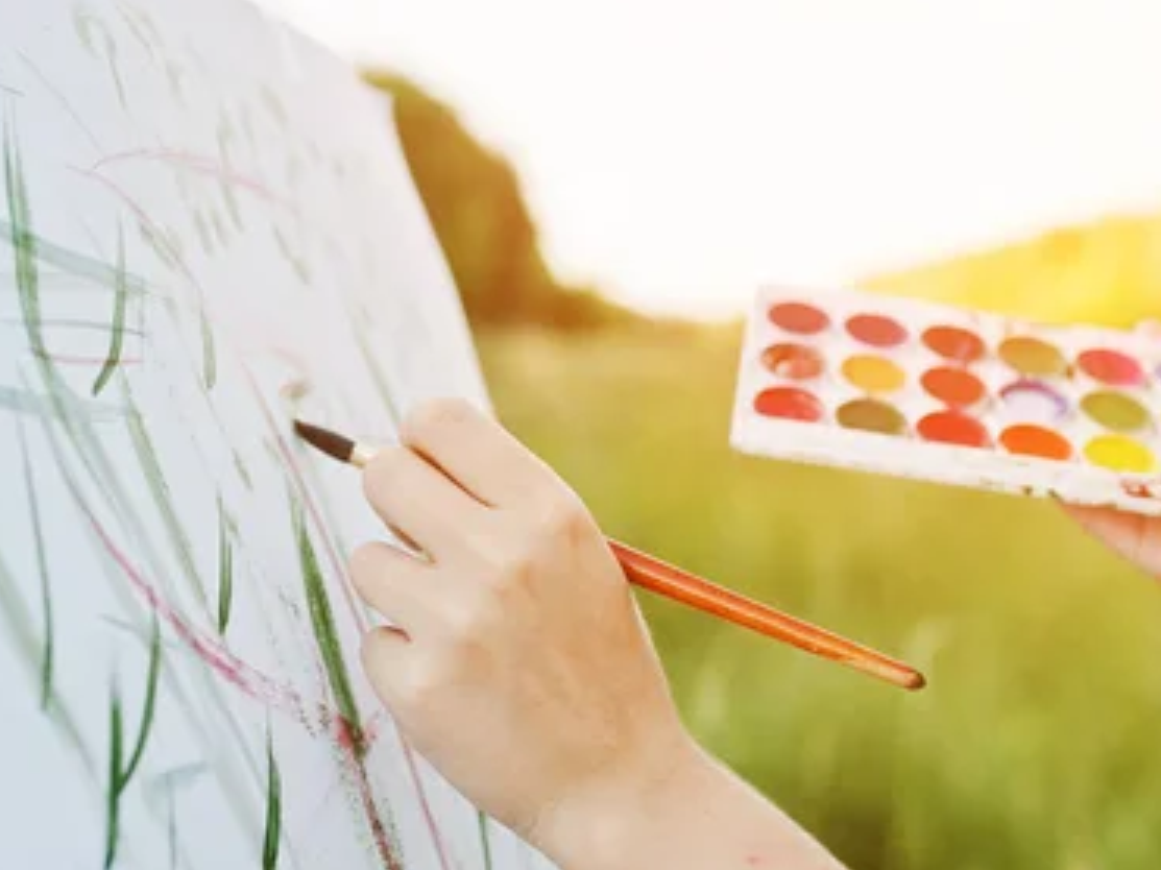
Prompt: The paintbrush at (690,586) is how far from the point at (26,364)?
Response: It comes to 20 centimeters.

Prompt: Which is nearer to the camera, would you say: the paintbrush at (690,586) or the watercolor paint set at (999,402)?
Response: The nearer one is the paintbrush.

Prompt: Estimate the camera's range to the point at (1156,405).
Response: 87 centimeters.

